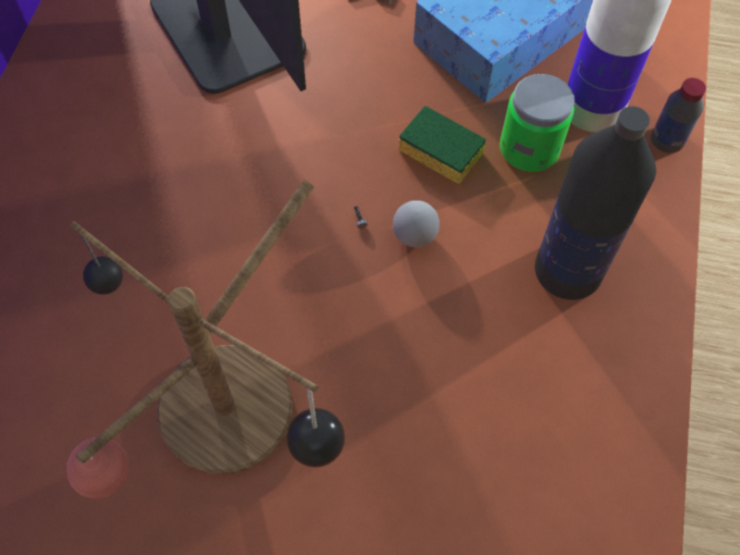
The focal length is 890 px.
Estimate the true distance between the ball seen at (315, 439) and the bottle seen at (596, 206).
38.2 cm.
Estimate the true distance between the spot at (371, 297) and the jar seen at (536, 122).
30.3 cm.
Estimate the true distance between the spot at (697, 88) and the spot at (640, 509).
53.5 cm.
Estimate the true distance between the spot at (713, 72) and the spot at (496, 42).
125.4 cm.
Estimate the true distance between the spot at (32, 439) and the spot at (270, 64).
60.9 cm.
